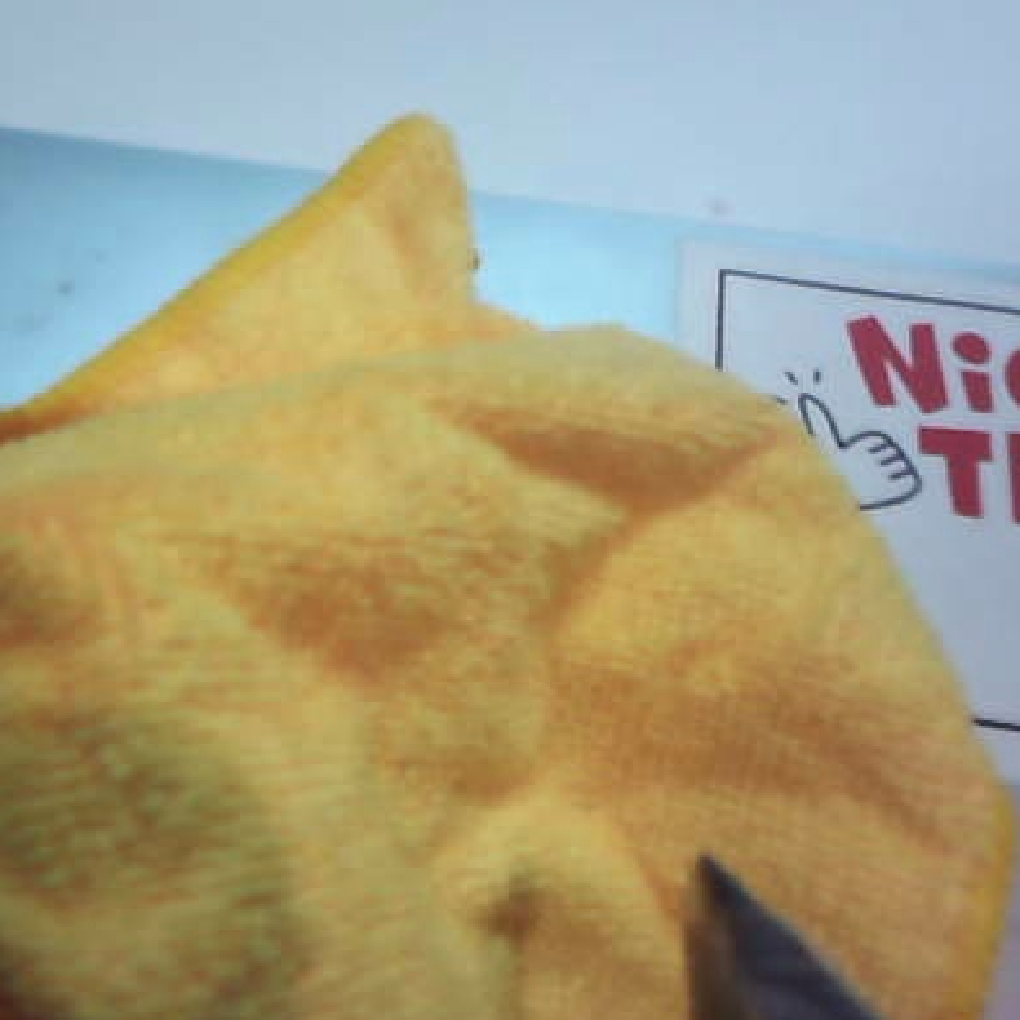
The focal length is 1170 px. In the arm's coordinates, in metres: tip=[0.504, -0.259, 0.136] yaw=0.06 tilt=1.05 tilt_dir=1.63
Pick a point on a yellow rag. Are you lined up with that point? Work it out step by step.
Yellow rag: at (308, 680)
Spot straight below the gripper: (235, 922)
Offset right in the image: about 0.005 m
Offset up in the image: about 0.023 m
Image right, in the arm's axes = (cos(yaw), sin(yaw)) = (cos(0.06), sin(0.06)) = (0.998, 0.060)
Image up, in the arm's axes = (-sin(yaw), cos(yaw)) = (-0.060, 0.998)
Move = offset right * image right + offset up * image up = 0.005 * (0.998, 0.060) + 0.023 * (-0.060, 0.998) = (0.004, 0.023) m
New position = tip + move = (0.504, -0.259) + (0.004, 0.023) = (0.508, -0.236) m
Distance to move = sqrt(0.004^2 + 0.023^2) = 0.023 m
Lined up (within 0.02 m)? 0.023 >= 0.02, so no
